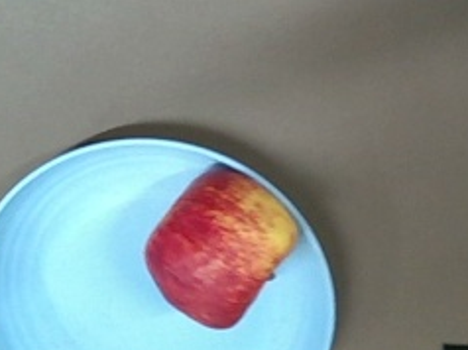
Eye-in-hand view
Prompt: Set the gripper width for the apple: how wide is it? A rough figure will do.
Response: ~57 millimeters

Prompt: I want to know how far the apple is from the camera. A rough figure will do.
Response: ~349 millimeters

